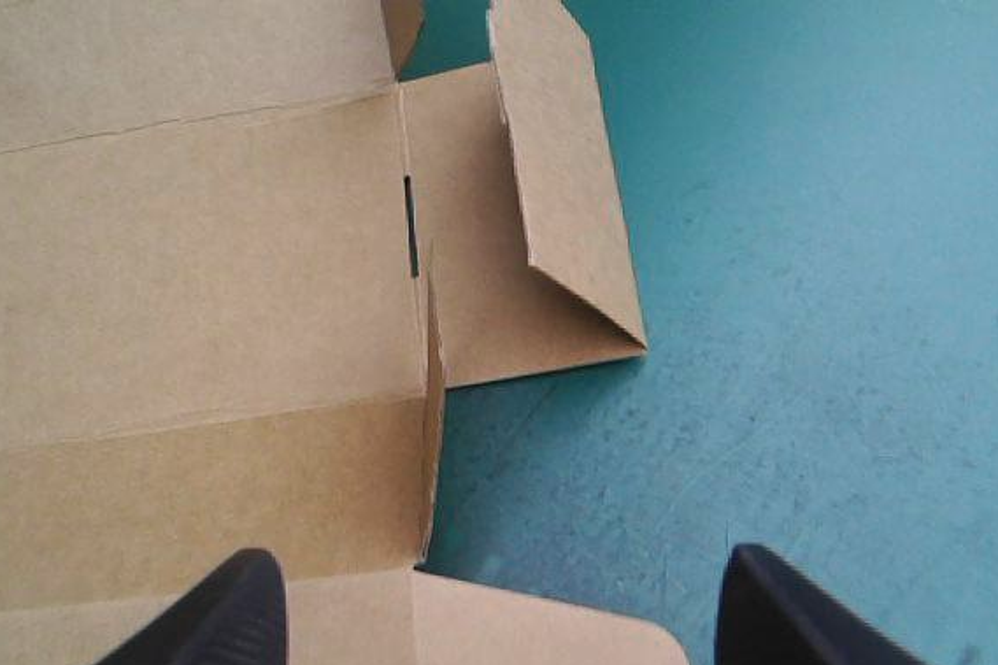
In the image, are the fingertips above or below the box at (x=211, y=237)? below
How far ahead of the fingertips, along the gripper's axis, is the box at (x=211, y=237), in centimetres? 34.4 cm
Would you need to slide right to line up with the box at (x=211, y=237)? no
